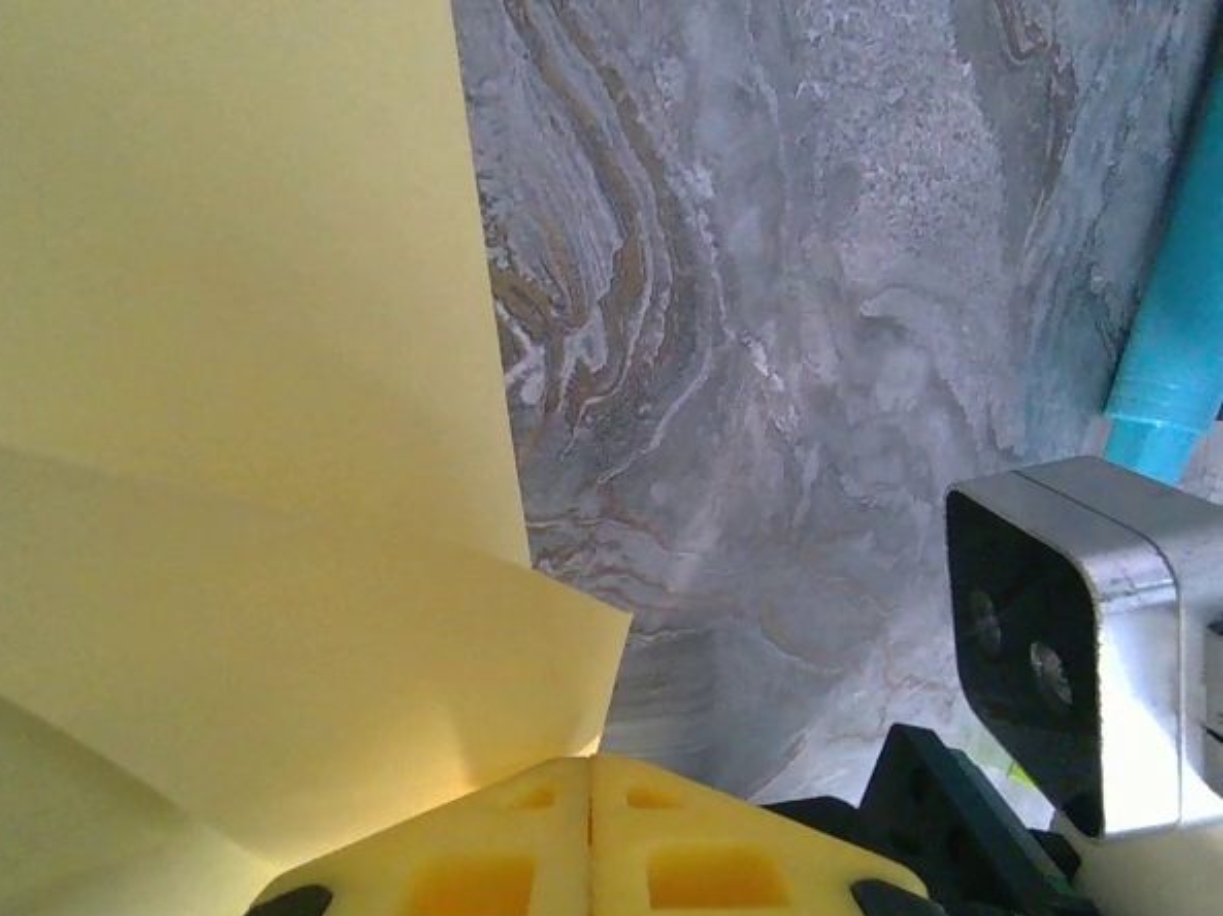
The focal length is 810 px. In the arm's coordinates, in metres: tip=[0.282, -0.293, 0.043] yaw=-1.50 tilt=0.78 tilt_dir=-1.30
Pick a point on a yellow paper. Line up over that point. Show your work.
Yellow paper: pixel (194, 252)
Where the gripper would land: (463, 718)
Gap right in the picture ~ -0.027 m
Gap up in the picture ~ 0.061 m
Picture right, in the arm's axes = (cos(yaw), sin(yaw)) = (cos(-1.50), sin(-1.50)) = (0.071, -0.997)
Picture up, in the arm's axes = (-sin(yaw), cos(yaw)) = (0.997, 0.071)
Move = gap right * picture right + gap up * picture up = -0.027 * (0.071, -0.997) + 0.061 * (0.997, 0.071) = (0.059, 0.031) m
Target = tip + move = (0.282, -0.293) + (0.059, 0.031) = (0.341, -0.262) m
Distance to move = sqrt(0.059**2 + 0.031**2) = 0.067 m
Already lined up (within 0.02 m)? 0.067 >= 0.02, so no
